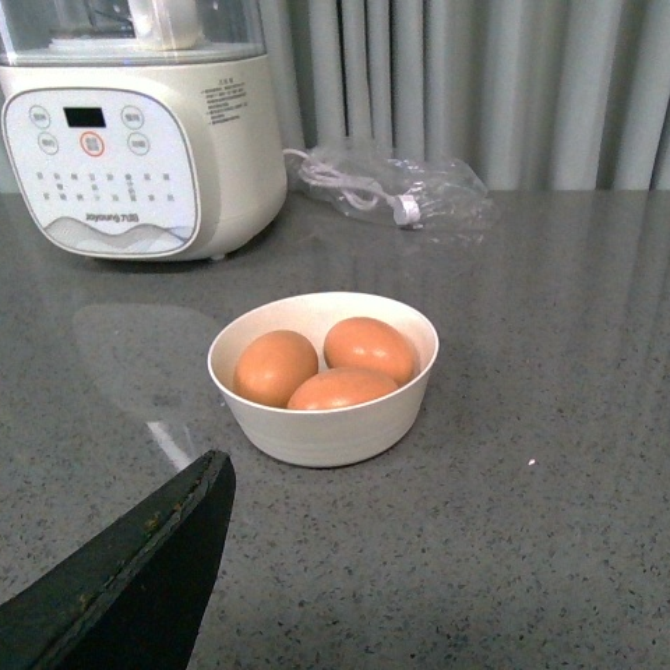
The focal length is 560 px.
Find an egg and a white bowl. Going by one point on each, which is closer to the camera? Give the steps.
Egg: pixel (367, 342), depth: about 29.7 cm
White bowl: pixel (314, 438), depth: about 24.8 cm
Comparison: 24.8 < 29.7
Answer: white bowl
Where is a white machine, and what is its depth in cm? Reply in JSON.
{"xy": [141, 126], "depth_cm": 40.0}
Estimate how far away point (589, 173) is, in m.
0.701
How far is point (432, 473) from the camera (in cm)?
26.8
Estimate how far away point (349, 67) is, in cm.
62.7
